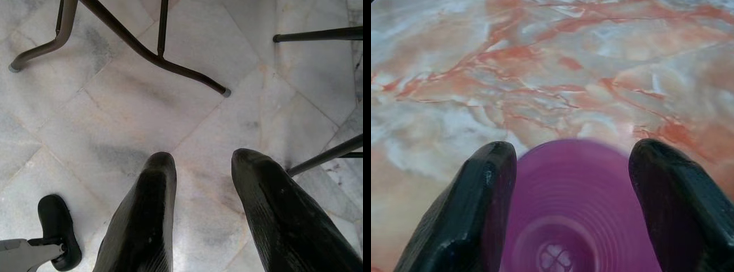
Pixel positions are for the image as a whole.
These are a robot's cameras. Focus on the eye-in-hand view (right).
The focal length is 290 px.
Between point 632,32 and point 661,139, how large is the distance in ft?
0.559

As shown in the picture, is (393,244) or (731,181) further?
(731,181)

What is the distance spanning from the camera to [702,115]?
10.57 inches

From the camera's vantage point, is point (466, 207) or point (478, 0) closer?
point (466, 207)

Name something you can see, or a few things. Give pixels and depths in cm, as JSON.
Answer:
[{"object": "cup", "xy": [564, 245], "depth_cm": 18.3}]

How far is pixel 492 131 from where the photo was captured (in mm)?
238

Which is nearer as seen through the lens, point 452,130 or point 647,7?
point 452,130

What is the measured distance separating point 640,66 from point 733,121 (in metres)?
0.106

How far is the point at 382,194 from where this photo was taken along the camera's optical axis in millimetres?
198

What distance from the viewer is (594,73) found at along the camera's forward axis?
295 millimetres

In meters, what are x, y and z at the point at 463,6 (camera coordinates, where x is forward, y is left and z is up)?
(0.362, 0.114, 0.167)

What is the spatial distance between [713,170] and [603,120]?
0.099 metres

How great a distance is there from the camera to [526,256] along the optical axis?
178mm

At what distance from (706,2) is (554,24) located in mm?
253

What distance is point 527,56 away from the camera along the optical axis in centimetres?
30.6

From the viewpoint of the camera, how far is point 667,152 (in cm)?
8.6

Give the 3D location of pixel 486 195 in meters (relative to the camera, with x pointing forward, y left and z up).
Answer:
(0.065, 0.015, -0.014)

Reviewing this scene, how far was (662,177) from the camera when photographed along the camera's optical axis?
0.255ft
